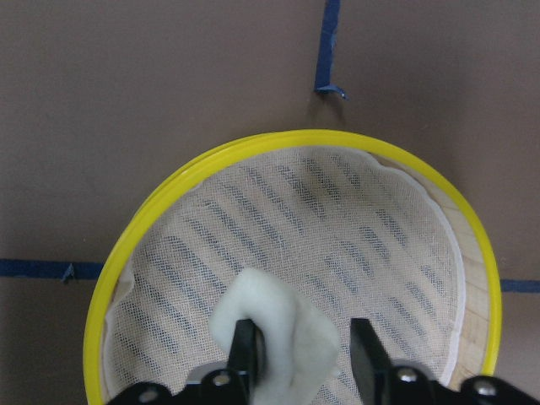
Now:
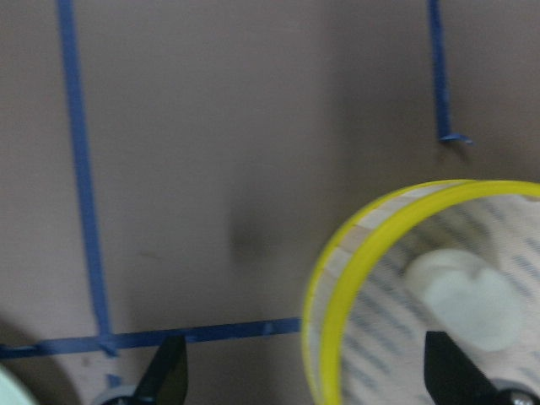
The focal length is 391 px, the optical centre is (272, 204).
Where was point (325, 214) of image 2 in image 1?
[166, 148]
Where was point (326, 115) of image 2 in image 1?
[186, 29]
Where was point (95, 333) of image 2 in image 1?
out of view
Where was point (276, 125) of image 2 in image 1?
[120, 26]
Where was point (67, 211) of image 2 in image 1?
out of view
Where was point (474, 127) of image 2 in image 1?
[356, 84]
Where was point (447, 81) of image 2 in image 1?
[336, 24]
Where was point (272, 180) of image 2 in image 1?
[105, 93]
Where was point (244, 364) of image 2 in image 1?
[36, 309]
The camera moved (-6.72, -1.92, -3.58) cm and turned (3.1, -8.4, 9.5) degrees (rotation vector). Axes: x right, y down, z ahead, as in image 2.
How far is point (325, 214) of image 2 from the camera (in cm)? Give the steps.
Same point in image 1: (166, 148)
Lens distortion: small
Without the rotation = (166, 148) rotated by (-3.1, 8.4, -9.5) degrees = (220, 184)
Disparity in x = 220 - 325 = -105 px
Pixels from centre = 220 - 272 = -52 px
Depth = (focal length × move right - pixels from centre × move ahead) / disparity = (391 × (-6.72) - (-52) × (-3.58)) / (-105) = (-2627.52 - 186.16) / (-105) = -2813.68 / (-105) = 26.8 cm
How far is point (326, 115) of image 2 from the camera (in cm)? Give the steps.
Same point in image 1: (186, 29)
Lens distortion: small
Without the rotation = (186, 29) rotated by (-3.1, 8.4, -9.5) degrees = (221, 69)
Disparity in x = 221 - 326 = -105 px
Pixels from centre = 221 - 272 = -51 px
Depth = (focal length × move right - pixels from centre × move ahead) / disparity = (391 × (-6.72) - (-51) × (-3.58)) / (-105) = (-2627.52 - 182.58) / (-105) = -2810.1 / (-105) = 26.8 cm
